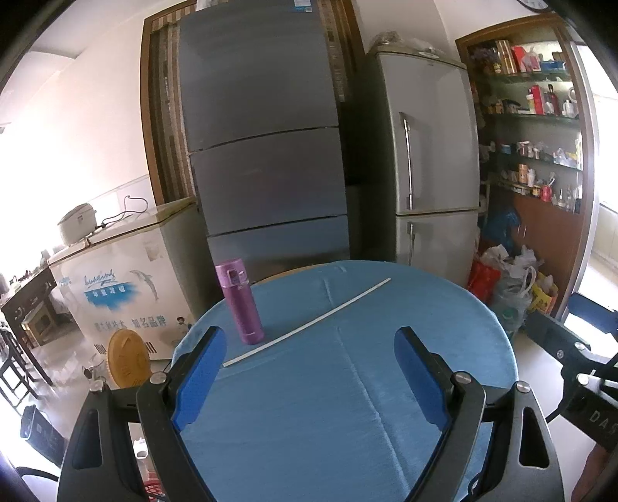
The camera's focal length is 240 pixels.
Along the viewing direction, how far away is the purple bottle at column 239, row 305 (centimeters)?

Somewhere near 51.3 cm.

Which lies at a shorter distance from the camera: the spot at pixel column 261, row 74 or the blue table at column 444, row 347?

Closer: the blue table at column 444, row 347

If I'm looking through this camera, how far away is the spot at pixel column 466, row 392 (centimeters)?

That's 6.2 cm.

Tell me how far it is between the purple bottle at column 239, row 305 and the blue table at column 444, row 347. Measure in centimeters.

Straight line: 48.8 cm.

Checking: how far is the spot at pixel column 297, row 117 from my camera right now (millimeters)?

Approximately 738 mm.

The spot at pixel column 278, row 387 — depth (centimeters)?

I'd estimate 44.3 cm.

